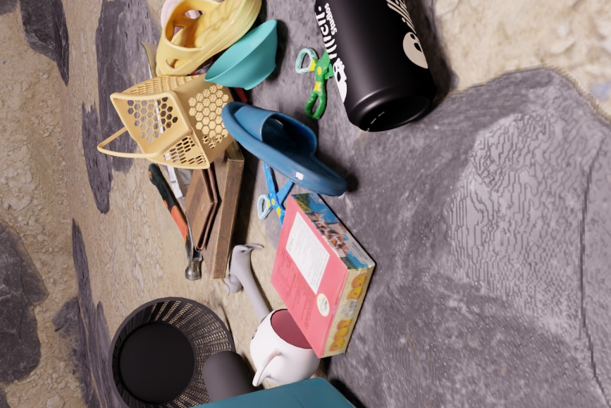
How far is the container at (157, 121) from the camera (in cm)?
95.1
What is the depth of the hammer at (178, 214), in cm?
133.6
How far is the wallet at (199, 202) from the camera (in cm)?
101.6
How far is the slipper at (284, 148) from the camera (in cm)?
77.1
